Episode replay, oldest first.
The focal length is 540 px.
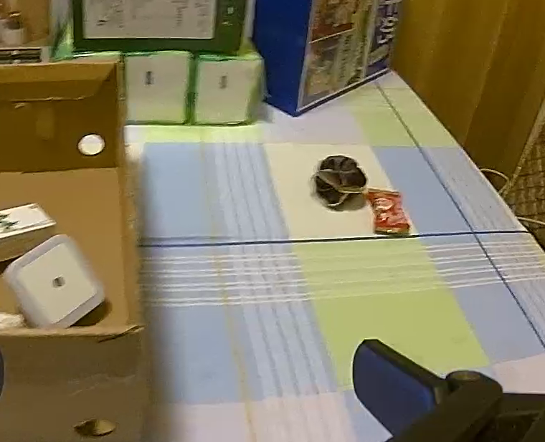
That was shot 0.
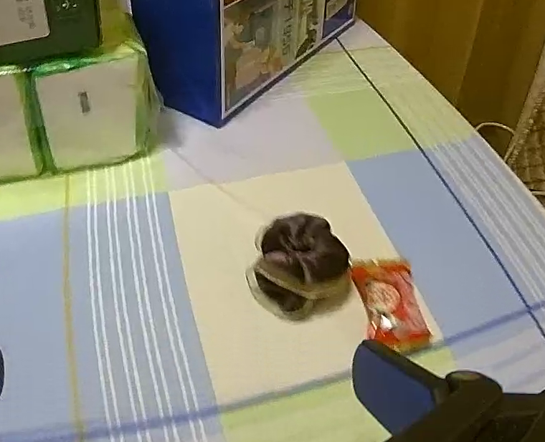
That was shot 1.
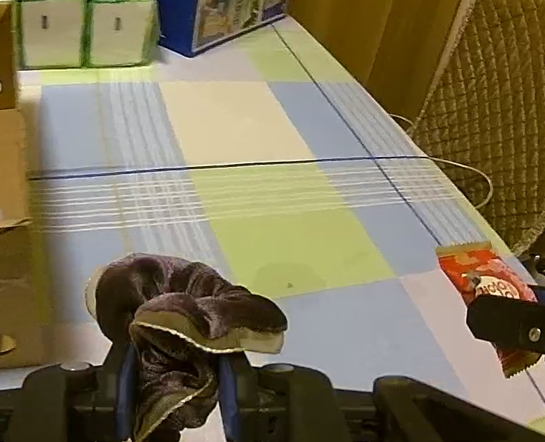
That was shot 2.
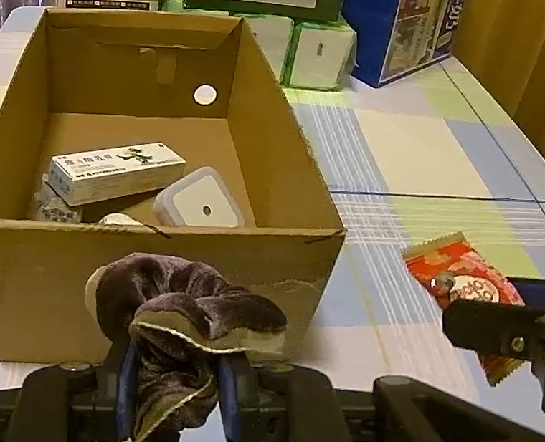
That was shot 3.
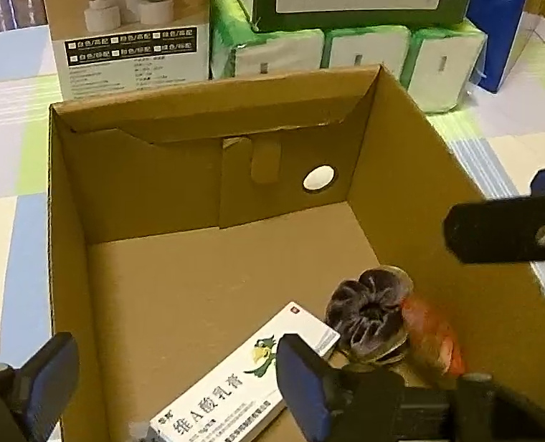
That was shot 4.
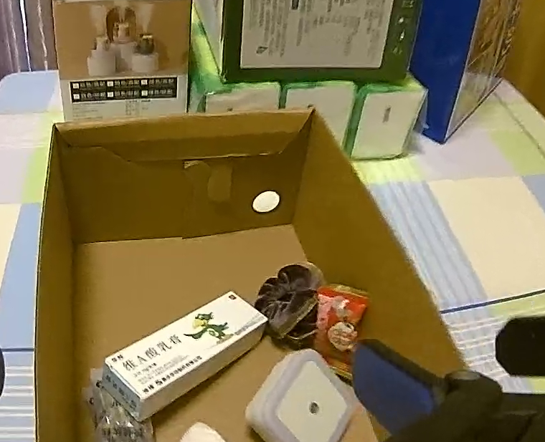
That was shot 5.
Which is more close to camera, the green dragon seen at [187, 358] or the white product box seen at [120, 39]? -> The nearer one is the green dragon.
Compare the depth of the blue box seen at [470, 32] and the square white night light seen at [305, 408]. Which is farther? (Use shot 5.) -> the blue box
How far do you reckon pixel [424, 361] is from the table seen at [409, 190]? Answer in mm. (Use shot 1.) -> My estimate is 156 mm.
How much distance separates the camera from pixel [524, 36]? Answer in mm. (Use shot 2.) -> 944 mm from the camera.
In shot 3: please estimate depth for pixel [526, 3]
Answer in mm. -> It's 977 mm away.
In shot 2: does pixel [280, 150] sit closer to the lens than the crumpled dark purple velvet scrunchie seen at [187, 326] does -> No.
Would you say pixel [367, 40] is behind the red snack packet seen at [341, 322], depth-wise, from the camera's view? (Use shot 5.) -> Yes.
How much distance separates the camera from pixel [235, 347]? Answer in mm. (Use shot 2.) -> About 136 mm.
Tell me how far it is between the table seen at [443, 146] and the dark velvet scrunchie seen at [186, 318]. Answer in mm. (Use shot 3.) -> I get 630 mm.
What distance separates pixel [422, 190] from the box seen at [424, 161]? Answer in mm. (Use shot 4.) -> Straight line: 19 mm.
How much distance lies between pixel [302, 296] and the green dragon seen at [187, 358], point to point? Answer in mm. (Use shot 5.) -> approx 101 mm
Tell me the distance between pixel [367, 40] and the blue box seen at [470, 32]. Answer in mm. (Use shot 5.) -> About 146 mm apart.
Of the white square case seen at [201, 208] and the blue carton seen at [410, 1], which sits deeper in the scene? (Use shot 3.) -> The blue carton is deeper.
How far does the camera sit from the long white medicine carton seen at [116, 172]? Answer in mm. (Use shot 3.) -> Looks like 449 mm.
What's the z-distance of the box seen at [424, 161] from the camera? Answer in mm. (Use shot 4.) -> Somewhere near 319 mm.
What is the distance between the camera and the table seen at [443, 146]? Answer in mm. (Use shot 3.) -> It's about 699 mm away.
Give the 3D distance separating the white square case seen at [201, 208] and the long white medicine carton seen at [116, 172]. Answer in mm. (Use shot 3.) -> About 83 mm.
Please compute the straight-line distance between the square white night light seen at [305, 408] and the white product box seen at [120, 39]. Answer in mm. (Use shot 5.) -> Estimated: 380 mm.
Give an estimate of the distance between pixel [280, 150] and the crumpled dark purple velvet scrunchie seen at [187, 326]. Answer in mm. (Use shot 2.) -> About 479 mm apart.
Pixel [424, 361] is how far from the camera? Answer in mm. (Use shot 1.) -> Its depth is about 318 mm.
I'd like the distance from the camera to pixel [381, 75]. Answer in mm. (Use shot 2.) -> That's 1205 mm.
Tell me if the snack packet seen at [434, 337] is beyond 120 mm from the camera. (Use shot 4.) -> Yes.
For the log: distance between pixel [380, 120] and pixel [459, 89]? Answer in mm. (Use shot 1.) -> 472 mm
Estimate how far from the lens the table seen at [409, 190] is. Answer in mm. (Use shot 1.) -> Close to 427 mm.
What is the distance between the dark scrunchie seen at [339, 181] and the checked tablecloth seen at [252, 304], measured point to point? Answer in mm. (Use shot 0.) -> 184 mm
